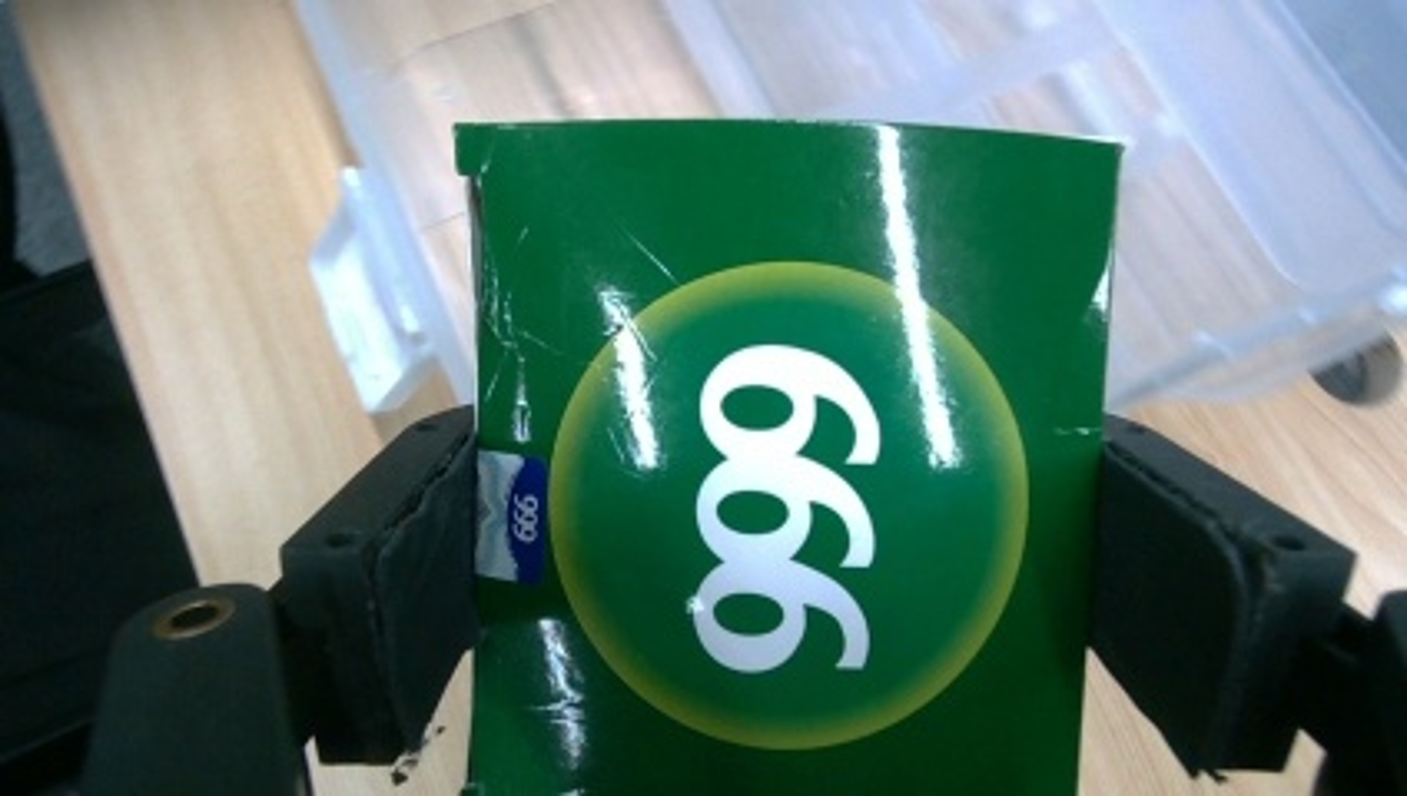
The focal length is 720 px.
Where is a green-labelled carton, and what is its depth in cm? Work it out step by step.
Location: (794, 313)
Edges: (482, 459), (1096, 459)
Size in pixels = 1096 - 482 = 614 px
True size ≈ 7.1 cm
Distance from the camera = focal length * true size / size in pixels = 720 * 7.1 / 614 = 8.3 cm
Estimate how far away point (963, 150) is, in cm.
7.7
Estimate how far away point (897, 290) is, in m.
0.079
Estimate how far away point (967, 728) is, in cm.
8.4
